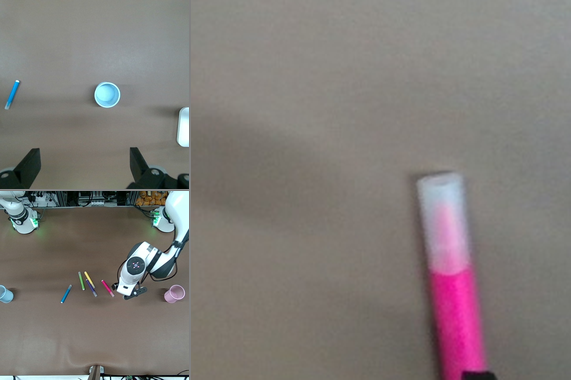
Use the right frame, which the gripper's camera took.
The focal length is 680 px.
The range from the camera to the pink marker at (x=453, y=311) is 268mm.
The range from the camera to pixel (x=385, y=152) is 253mm.
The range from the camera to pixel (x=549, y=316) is 278mm.
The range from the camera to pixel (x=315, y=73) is 242mm.
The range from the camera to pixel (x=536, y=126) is 252mm.
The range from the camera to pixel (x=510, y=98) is 248mm.
